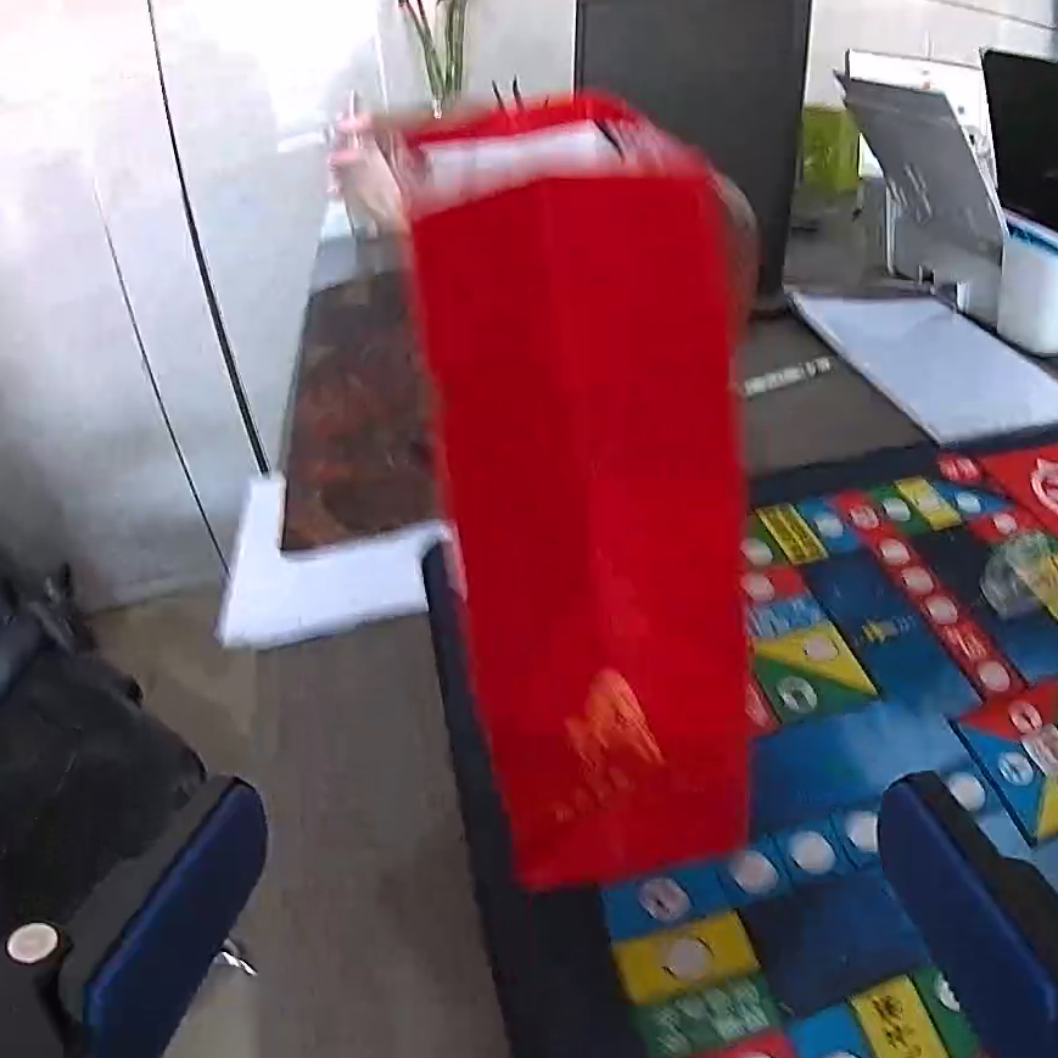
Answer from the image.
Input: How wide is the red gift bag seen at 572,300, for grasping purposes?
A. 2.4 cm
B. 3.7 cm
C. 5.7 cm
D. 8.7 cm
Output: D
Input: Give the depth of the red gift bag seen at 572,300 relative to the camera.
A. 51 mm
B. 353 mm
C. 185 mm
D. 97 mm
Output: C
